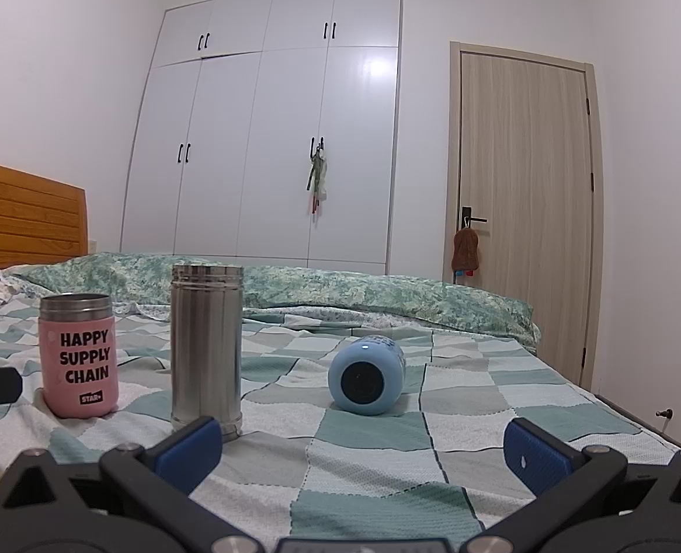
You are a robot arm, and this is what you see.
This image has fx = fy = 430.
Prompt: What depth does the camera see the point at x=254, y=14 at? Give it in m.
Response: 2.579 m

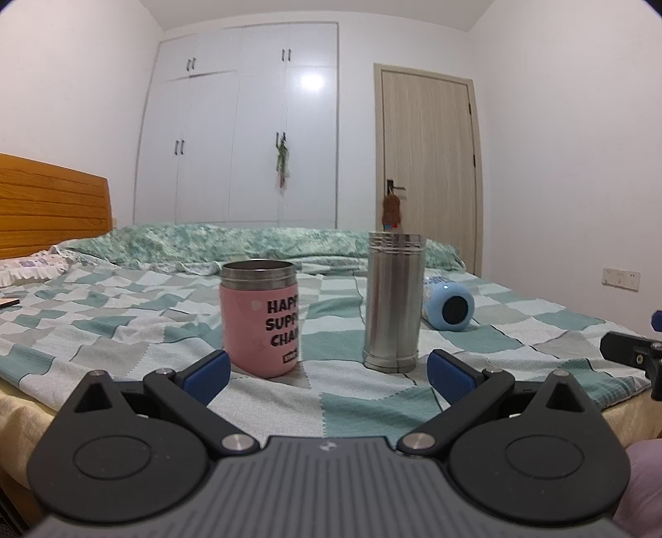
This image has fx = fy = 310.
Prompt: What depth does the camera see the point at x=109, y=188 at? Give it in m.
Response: 1.861 m

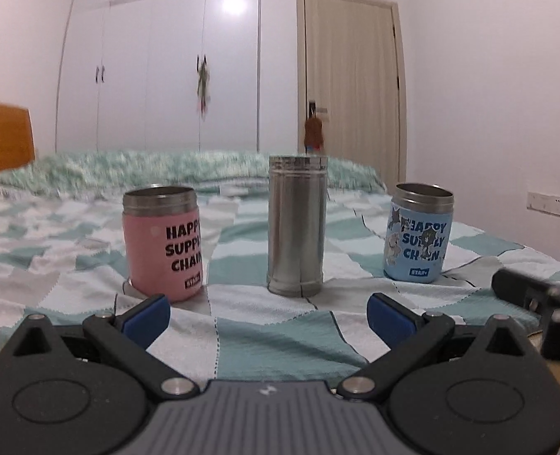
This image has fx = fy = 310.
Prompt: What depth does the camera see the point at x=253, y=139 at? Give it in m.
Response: 2.273 m

